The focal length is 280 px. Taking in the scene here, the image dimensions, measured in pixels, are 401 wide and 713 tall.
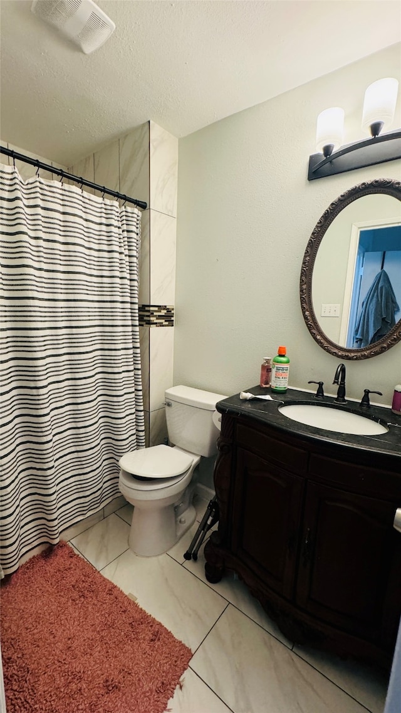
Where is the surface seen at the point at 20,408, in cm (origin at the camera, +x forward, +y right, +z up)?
(127, -83, -24)

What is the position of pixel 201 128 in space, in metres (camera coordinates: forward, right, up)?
(1.63, 0.01, 1.35)

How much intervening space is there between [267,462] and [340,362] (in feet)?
1.93

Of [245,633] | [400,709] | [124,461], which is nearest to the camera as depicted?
[400,709]

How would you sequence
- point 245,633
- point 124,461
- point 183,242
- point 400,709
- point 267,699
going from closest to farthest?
point 400,709, point 267,699, point 245,633, point 124,461, point 183,242

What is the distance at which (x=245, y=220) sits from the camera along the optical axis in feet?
4.91

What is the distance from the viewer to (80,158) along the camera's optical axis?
2014 mm

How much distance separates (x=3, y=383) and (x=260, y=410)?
1090 mm

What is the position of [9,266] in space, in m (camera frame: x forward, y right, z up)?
(1.20, -0.83, 0.39)

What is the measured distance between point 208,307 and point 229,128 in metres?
0.98

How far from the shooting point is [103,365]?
1571 millimetres

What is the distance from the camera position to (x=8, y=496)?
1.21 metres

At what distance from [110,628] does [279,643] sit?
0.66 meters

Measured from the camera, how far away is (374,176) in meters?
1.13

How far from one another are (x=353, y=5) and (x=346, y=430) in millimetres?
1539

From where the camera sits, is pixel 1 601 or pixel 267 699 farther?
pixel 1 601

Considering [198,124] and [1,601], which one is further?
[198,124]

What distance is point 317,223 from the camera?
1271mm

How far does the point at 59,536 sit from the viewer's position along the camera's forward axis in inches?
56.2

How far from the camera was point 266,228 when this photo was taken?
1.43 meters

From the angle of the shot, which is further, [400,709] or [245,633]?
[245,633]

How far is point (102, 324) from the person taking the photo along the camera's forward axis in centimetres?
154

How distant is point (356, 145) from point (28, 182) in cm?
140
